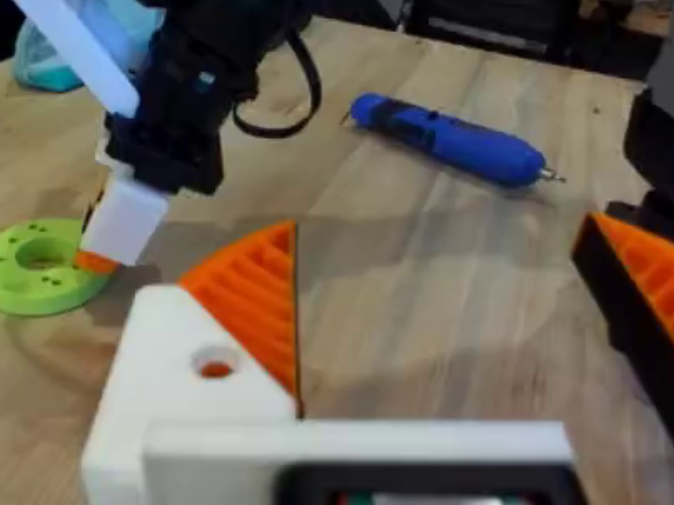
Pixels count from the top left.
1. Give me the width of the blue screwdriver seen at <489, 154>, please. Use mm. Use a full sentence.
The span of the blue screwdriver seen at <489, 154> from edge to edge is 43 mm.
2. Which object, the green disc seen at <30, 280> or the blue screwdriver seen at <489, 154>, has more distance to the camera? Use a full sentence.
Between the green disc seen at <30, 280> and the blue screwdriver seen at <489, 154>, the greater distance from the camera belongs to the blue screwdriver.
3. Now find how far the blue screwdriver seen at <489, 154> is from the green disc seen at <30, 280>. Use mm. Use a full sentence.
Taking depth into account, the green disc seen at <30, 280> and the blue screwdriver seen at <489, 154> are 410 mm apart.
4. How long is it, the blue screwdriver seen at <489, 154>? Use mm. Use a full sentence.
The length of the blue screwdriver seen at <489, 154> is about 221 mm.
